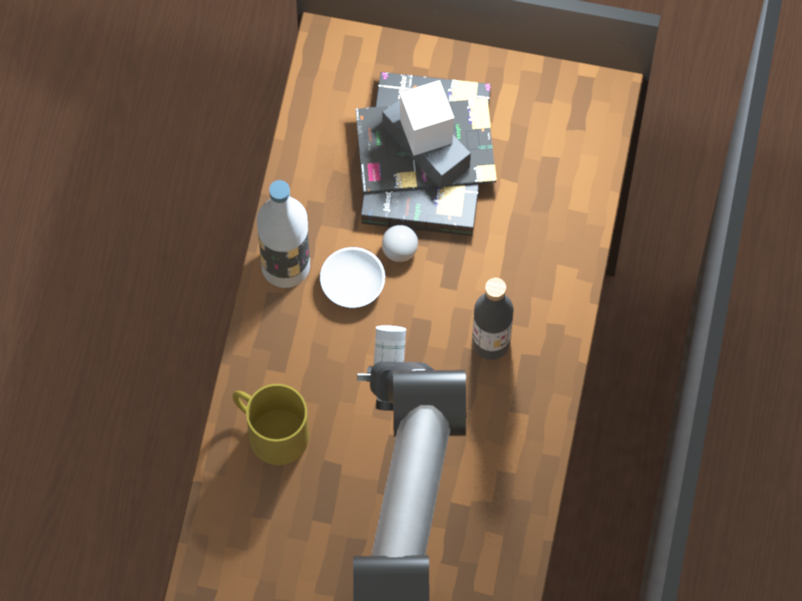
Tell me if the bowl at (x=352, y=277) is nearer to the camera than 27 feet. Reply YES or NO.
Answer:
YES.
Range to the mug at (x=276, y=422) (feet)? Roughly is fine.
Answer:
16
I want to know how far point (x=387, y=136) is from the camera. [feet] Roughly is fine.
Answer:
17
